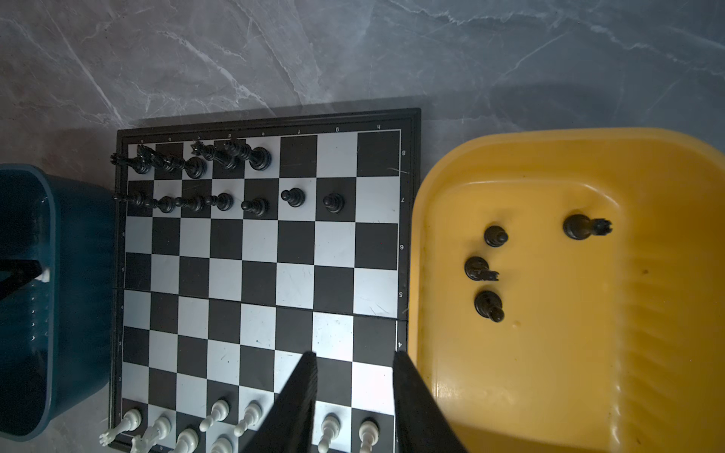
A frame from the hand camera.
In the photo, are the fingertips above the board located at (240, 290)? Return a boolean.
False.
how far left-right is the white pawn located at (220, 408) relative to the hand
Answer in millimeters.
120 millimeters left.
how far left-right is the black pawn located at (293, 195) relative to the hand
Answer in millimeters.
47 millimeters left.
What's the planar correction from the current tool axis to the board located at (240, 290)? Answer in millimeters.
103 millimeters left, 74 millimeters down.
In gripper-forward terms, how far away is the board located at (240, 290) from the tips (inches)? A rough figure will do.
Approximately 5 inches.
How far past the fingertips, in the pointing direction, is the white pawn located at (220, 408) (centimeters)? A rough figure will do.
Approximately 7 centimeters.
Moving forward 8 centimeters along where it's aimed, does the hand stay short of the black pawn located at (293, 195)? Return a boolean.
True
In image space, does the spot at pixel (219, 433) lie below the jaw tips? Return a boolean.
True.
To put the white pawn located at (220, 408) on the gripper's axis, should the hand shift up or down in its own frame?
Down.
